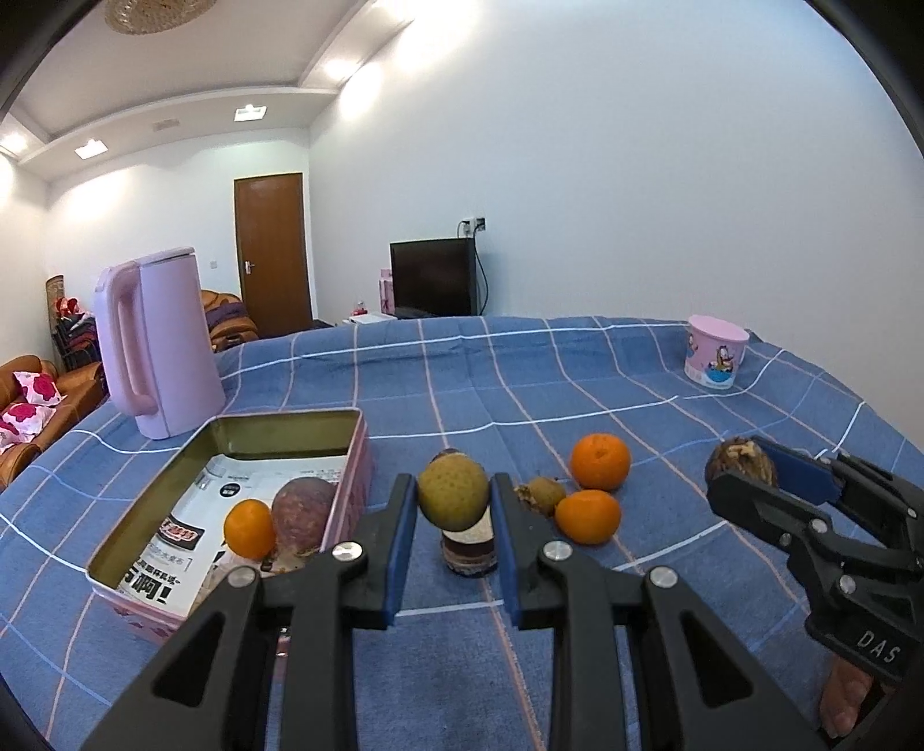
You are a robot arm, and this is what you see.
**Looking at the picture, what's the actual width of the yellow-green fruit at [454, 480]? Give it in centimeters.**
2.3 cm

